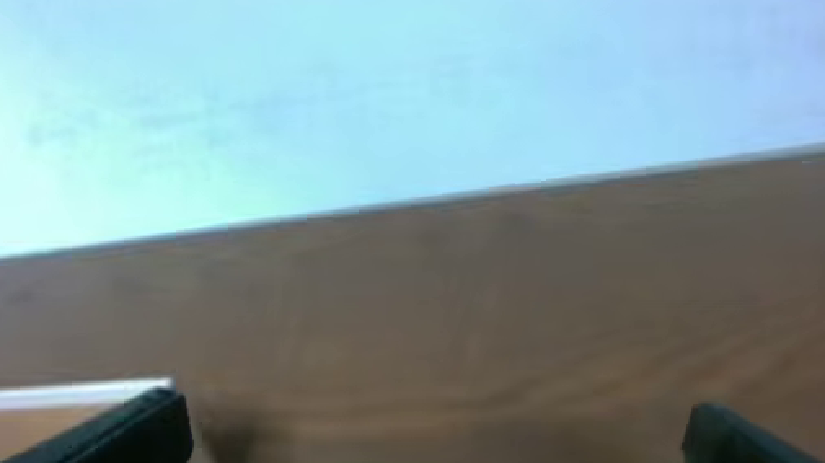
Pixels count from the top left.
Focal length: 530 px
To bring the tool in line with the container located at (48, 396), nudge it left.
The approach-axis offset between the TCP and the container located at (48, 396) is 140 millimeters.
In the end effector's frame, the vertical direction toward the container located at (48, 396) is down.
